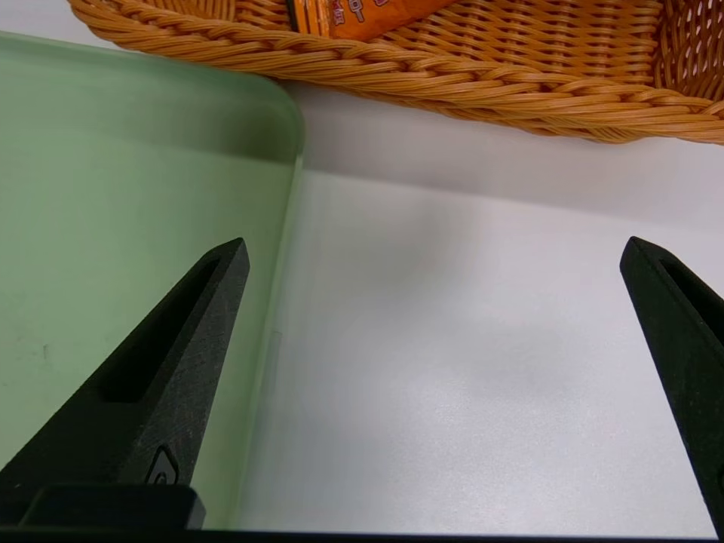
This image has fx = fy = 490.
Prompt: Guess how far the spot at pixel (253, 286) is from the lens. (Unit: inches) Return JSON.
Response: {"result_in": 9.9}

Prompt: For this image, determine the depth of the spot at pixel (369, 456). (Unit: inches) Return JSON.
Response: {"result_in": 9.4}

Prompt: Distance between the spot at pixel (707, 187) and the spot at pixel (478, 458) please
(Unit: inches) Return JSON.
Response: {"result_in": 7.6}

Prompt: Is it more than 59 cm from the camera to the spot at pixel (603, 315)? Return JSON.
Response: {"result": false}

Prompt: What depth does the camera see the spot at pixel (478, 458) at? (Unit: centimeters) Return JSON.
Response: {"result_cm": 23.7}

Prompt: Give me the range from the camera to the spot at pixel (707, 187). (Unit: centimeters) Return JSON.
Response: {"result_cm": 25.6}

